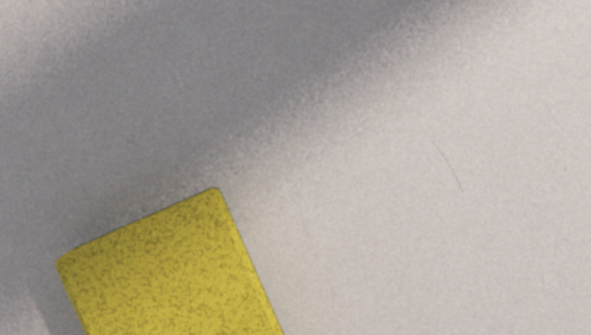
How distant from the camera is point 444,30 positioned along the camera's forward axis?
25.5 centimetres

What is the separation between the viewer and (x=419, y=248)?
256 millimetres

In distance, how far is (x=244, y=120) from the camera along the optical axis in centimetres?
24.9

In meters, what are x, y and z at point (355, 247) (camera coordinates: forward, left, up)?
(0.254, -0.022, -0.029)

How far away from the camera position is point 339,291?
0.253m

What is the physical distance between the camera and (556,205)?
0.855ft

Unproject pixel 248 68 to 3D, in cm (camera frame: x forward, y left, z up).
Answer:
(24.8, 1.7, 3.6)

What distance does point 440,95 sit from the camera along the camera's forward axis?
10.06 inches

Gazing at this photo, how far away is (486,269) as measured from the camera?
0.259 meters

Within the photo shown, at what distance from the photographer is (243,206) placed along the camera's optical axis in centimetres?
24.9

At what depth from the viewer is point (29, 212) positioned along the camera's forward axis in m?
0.242
